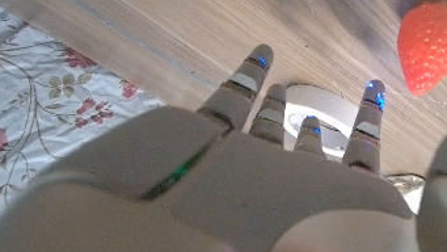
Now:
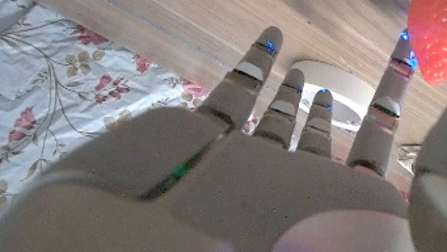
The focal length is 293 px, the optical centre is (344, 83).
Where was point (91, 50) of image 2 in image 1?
[77, 73]
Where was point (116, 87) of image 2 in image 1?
[98, 111]
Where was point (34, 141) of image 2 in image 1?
[3, 164]
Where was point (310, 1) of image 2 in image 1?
[309, 26]
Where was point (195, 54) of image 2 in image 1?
[188, 79]
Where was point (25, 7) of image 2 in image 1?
[15, 27]
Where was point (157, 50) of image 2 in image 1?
[148, 74]
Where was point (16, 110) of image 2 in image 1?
out of view
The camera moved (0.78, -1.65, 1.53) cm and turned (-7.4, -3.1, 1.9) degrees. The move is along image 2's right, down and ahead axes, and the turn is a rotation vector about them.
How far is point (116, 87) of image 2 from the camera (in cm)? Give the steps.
In image 1: (98, 111)
Lens distortion: small
With the camera's turn undone = (98, 111) rotated by (7.4, 3.1, -1.9) degrees = (126, 80)
Shift in x = 126 - 116 = 10 px
Pixels from centre = 126 - 344 = -218 px
Depth = (focal length × move right - pixels from centre × move ahead) / shift = (293 × 0.78 - (-218) × 1.53) / 10 = (228.54 - (-333.54)) / 10 = 562.08 / 10 = 56.2 cm
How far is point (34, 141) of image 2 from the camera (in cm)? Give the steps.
In image 1: (3, 164)
Lens distortion: small, but non-square pixels can throw off triangulation
Estimated depth ≈ 51.0 cm
